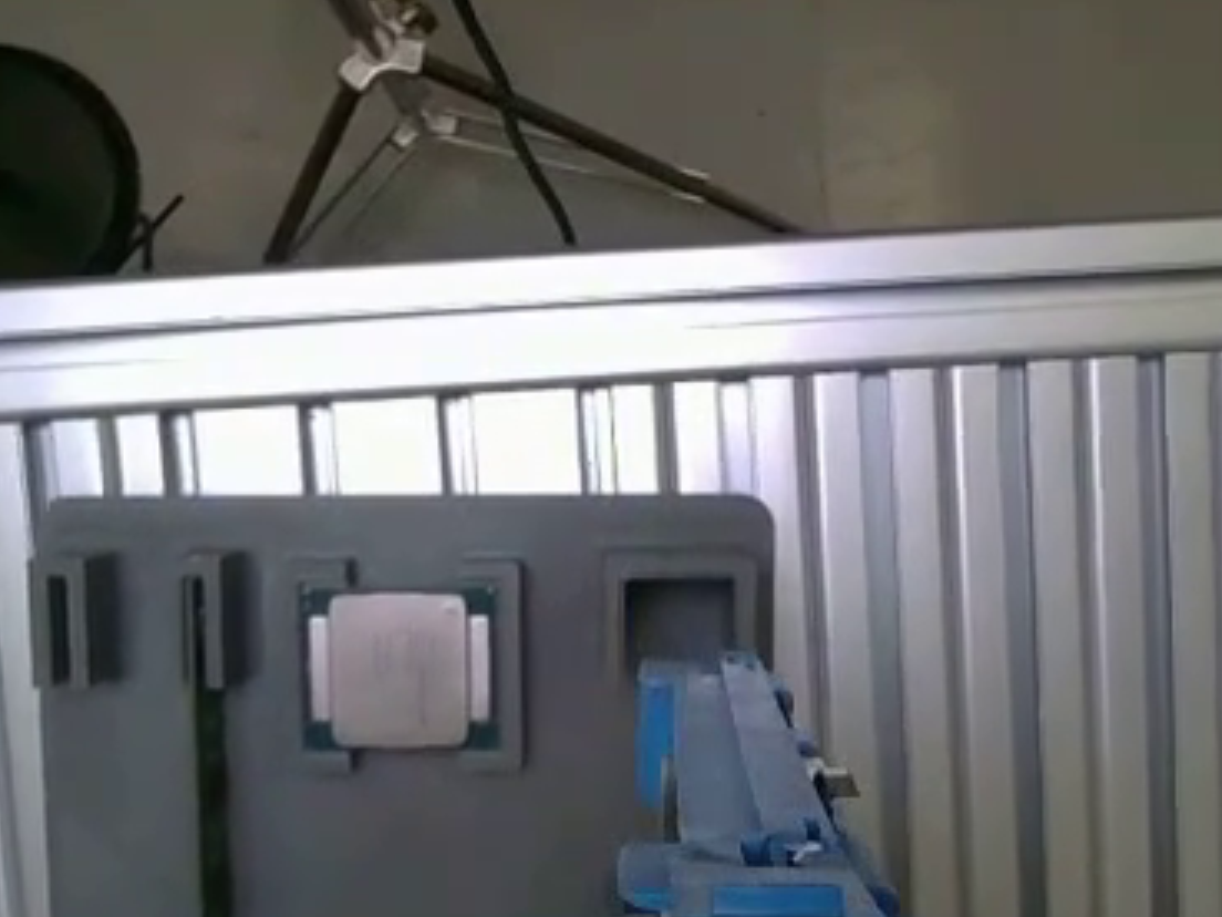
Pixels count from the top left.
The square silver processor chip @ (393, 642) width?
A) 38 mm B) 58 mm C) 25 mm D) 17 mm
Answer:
A
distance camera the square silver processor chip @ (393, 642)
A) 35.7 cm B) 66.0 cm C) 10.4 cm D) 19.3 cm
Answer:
A
